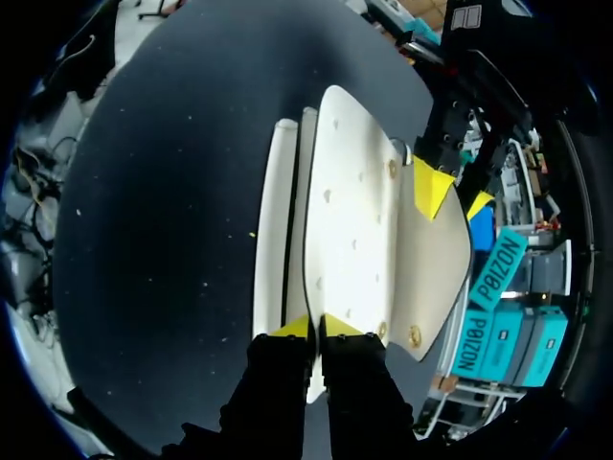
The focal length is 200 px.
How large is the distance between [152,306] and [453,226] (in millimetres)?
208

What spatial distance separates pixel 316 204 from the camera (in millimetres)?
109

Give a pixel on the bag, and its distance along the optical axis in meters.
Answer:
(350,220), 0.131 meters

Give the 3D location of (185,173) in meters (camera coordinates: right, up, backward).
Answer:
(-0.084, 0.041, -0.105)

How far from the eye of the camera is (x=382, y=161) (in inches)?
6.48

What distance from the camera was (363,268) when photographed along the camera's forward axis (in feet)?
0.47

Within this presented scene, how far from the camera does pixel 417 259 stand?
0.525 feet

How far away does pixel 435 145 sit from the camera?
9.5 cm

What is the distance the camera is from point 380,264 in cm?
16.3

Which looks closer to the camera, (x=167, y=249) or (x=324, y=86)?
(x=167, y=249)

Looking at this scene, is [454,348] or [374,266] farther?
[454,348]

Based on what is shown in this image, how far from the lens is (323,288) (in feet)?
0.37

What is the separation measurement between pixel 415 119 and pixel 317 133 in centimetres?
36.9

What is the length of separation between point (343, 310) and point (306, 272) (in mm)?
44

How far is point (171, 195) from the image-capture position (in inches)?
3.95

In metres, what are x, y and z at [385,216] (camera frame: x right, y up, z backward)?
(0.059, 0.019, -0.168)

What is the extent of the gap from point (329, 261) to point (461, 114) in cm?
12.2

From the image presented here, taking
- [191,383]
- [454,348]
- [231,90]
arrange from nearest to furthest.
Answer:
[191,383]
[231,90]
[454,348]
